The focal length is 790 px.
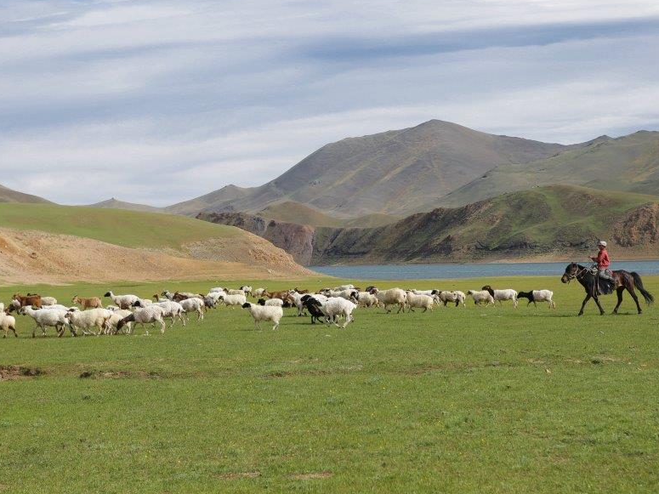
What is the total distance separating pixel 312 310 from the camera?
1337 inches

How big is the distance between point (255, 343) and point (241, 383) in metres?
7.36

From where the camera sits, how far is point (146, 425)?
584 inches

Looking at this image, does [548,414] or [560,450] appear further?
[548,414]

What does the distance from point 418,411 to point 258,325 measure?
60.0ft

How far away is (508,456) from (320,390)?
254 inches

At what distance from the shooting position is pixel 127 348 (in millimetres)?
26015

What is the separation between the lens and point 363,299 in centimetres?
4471

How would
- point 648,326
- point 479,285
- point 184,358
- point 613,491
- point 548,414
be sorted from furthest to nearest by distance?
point 479,285, point 648,326, point 184,358, point 548,414, point 613,491

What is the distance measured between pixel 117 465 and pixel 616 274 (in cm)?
2752

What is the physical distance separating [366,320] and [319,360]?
12696mm

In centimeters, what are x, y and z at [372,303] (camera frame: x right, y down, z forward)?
(240, 321, 4473)

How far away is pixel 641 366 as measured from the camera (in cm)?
1921

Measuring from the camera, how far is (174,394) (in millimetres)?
17919

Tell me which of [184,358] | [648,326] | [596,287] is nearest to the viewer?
[184,358]

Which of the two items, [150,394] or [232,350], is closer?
[150,394]

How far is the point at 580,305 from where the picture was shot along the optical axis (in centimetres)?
4301

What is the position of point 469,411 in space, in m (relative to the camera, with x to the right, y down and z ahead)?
(2.62, 3.07, 14.80)

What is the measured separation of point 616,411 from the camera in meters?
14.2

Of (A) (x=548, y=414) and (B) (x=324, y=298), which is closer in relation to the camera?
(A) (x=548, y=414)

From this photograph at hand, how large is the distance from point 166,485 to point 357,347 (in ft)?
45.5

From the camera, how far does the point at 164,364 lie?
73.3 ft

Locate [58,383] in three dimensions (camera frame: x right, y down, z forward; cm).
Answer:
(-679, 341, 2011)
